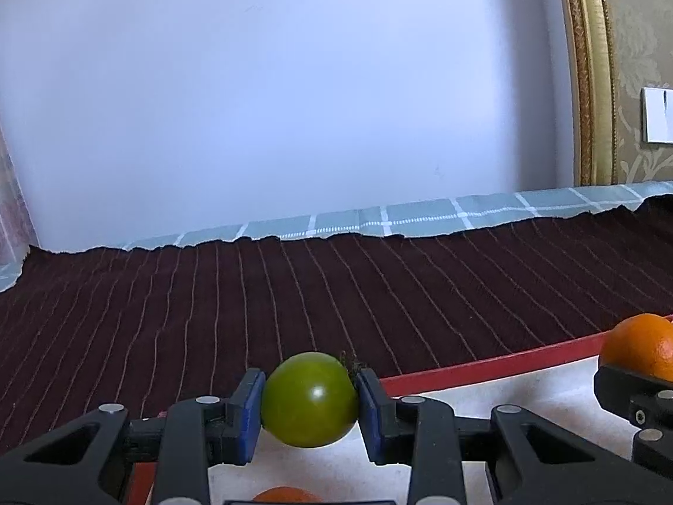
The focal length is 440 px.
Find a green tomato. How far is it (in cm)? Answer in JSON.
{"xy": [309, 398], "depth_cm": 12.9}
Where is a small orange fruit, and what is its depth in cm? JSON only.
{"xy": [649, 345], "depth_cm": 13.0}
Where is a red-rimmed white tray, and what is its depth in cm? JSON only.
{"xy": [547, 379], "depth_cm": 21.3}
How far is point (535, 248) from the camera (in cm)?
38.3
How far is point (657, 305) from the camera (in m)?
0.27
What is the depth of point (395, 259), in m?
0.41
